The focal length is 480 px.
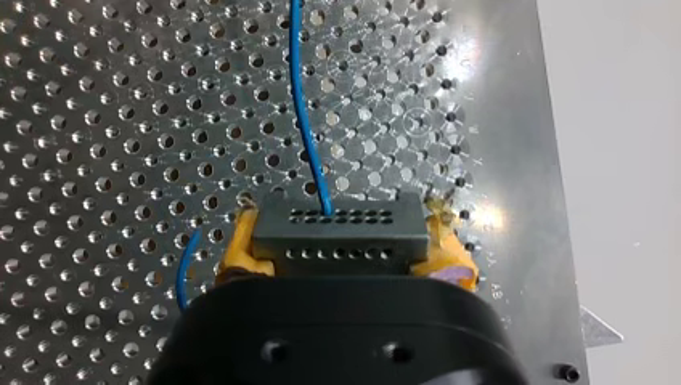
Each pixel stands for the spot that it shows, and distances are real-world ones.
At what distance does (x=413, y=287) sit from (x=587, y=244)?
271mm

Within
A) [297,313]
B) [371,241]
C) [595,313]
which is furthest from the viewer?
[595,313]

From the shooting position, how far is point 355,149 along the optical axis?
292mm

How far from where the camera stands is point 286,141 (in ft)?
0.962

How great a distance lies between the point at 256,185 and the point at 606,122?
0.740 feet

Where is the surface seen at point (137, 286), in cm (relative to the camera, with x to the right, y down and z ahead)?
(-12.0, 5.3, 28.8)

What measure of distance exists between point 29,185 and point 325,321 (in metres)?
0.275

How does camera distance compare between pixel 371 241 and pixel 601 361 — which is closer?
pixel 371 241

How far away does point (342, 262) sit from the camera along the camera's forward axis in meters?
0.119

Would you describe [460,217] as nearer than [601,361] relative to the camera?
Yes

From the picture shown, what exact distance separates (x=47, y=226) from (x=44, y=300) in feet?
0.144

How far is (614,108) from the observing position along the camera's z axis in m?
0.309

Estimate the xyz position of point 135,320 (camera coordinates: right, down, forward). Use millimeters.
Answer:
(-121, 73, 289)

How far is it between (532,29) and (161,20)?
0.733 ft

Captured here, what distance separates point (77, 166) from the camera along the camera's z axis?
0.286 meters

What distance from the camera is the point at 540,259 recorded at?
0.974ft

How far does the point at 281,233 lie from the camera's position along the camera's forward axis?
0.118 m

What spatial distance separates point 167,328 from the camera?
29.0 centimetres

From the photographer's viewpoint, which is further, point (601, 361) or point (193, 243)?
point (601, 361)

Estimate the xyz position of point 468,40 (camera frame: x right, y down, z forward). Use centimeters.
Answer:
(7.9, -9.6, 29.3)

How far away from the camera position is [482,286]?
0.971 ft

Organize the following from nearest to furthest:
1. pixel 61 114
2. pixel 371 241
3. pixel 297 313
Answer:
pixel 297 313 < pixel 371 241 < pixel 61 114
